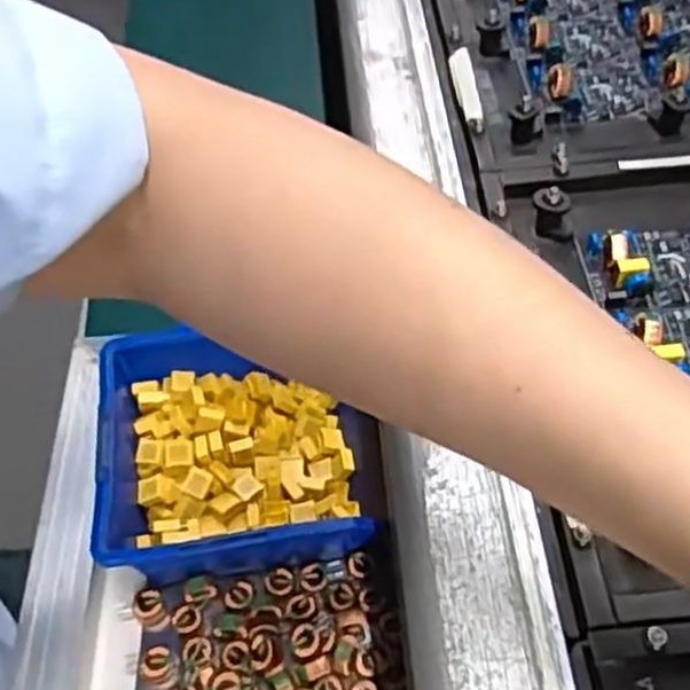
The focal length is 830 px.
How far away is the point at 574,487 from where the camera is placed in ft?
0.631

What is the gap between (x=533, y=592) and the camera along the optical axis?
0.913ft

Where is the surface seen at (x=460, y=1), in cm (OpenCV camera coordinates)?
(7.0, -20.9, 50.4)

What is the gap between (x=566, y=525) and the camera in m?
0.287

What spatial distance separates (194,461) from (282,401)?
5.7 cm

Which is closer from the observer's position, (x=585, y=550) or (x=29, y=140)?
(x=29, y=140)

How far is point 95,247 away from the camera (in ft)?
0.718

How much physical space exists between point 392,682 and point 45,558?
6.93 inches

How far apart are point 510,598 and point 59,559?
0.233m

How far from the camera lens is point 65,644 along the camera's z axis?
379 millimetres

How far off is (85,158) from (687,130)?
338 millimetres

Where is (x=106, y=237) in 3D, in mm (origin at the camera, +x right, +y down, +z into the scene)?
(-62, -28, 217)

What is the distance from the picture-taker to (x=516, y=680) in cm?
25.8

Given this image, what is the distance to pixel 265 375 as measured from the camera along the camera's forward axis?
0.436 meters

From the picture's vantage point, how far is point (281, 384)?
43.6cm

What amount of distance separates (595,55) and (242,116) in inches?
12.58

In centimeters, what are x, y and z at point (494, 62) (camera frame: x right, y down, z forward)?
(8.5, -16.0, 47.1)

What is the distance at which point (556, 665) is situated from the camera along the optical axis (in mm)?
266

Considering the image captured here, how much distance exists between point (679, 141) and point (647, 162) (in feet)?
0.078
